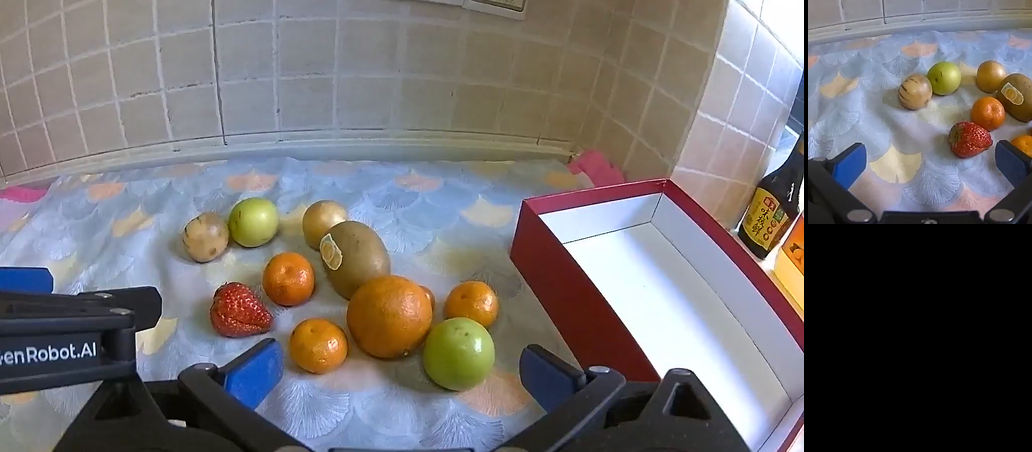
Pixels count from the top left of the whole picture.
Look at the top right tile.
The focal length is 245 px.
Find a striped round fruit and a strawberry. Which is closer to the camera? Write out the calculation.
Striped round fruit: at (915, 92), depth ~ 29.7 cm
Strawberry: at (970, 139), depth ~ 24.4 cm
Depths: 24.4 < 29.7
Answer: strawberry
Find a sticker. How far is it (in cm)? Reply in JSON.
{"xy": [1020, 97], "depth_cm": 28.8}
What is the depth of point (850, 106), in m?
0.306
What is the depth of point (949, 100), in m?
0.330
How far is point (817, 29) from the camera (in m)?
0.410
